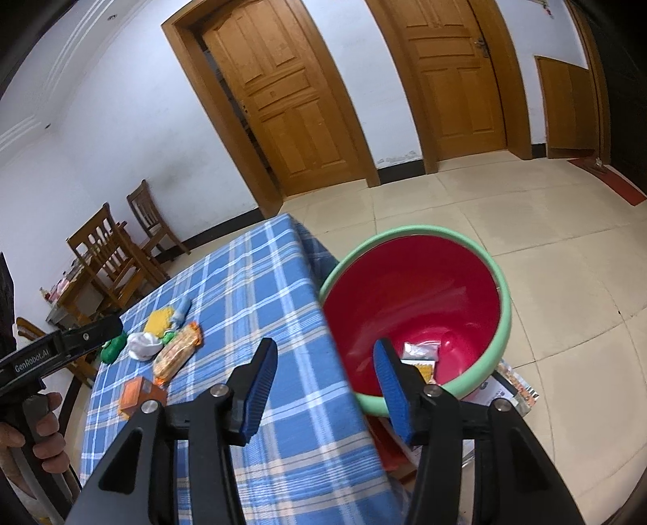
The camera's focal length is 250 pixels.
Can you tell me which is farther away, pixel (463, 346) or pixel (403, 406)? Pixel (463, 346)
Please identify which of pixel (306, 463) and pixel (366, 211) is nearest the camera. Pixel (306, 463)
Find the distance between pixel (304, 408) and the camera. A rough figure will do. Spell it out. Nineteen centimetres
